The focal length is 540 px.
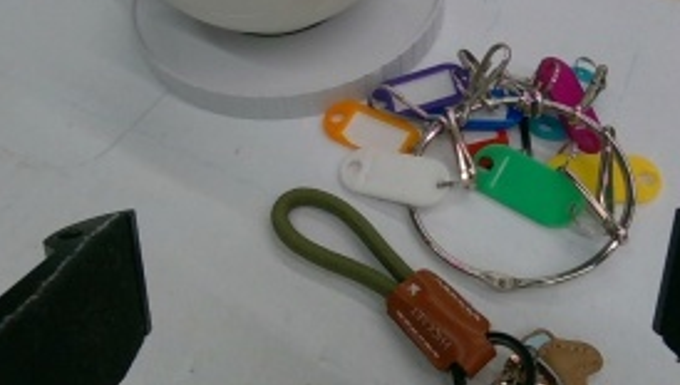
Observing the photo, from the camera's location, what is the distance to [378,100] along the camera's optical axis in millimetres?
253

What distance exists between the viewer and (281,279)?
8.33 inches

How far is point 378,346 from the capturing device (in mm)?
195

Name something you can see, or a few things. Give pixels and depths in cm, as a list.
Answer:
- green loop keychain (400, 284): 19.6 cm

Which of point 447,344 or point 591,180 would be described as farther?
point 591,180

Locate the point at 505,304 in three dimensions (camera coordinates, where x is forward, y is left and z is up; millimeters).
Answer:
(201, -62, -42)

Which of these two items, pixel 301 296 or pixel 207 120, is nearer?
pixel 301 296

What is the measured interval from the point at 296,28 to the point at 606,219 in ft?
0.511

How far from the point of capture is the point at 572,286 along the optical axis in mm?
203

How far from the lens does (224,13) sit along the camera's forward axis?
9.10 inches

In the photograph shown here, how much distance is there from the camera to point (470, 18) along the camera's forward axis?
0.947ft

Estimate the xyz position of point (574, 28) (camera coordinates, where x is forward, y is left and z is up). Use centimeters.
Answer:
(28.0, -12.1, 8.5)

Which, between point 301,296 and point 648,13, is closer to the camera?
point 301,296

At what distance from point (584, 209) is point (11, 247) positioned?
0.239 meters

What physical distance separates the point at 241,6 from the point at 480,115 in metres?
0.112

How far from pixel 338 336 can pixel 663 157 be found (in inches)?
6.32

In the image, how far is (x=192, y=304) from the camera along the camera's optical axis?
0.683 ft

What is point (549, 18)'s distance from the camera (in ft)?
0.935
